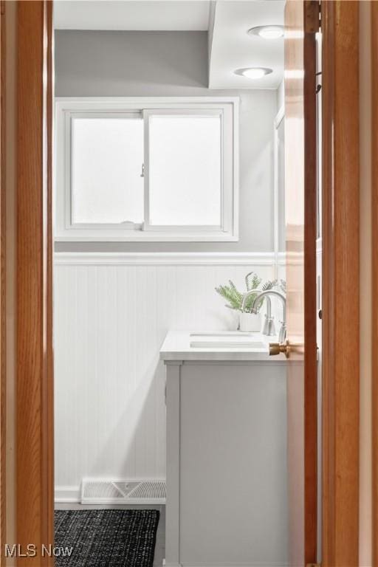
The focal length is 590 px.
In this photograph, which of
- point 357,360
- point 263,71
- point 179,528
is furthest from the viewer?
point 263,71

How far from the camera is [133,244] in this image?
3.37m

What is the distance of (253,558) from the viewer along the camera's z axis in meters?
2.28

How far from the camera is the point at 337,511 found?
1421mm

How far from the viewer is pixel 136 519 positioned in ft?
9.93

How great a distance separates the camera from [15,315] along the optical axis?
4.71ft

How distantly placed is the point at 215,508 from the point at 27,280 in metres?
1.29

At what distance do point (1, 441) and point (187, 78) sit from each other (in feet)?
8.28

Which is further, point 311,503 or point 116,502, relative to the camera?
point 116,502

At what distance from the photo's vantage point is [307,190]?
1.50m

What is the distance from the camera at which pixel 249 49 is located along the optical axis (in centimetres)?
276

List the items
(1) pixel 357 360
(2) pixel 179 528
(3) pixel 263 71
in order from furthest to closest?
(3) pixel 263 71 > (2) pixel 179 528 > (1) pixel 357 360

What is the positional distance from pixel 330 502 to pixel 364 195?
75 cm

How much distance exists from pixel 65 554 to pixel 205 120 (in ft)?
7.79

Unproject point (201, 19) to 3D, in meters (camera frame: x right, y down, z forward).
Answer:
(0.07, -1.42, 3.17)

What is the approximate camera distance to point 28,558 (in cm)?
142

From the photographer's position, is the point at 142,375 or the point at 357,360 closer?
the point at 357,360

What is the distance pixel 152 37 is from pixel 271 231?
1.29m

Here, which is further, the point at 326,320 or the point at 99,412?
the point at 99,412

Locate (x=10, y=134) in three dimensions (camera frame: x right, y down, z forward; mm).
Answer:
(-431, -359, 1428)

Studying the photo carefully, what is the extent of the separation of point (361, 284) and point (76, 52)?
2.56m

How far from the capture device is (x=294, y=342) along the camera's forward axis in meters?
1.74

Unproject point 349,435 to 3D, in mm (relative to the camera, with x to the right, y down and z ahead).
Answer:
(386, 365, 1421)
